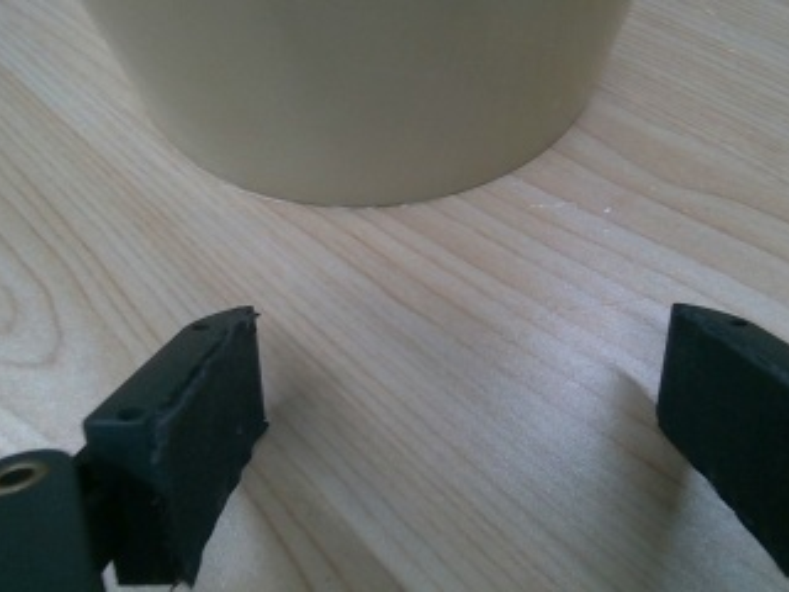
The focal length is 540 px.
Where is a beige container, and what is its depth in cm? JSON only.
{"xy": [339, 102], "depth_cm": 9.9}
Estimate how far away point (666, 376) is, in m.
0.09
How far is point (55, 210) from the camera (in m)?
0.13
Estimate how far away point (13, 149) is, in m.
0.14
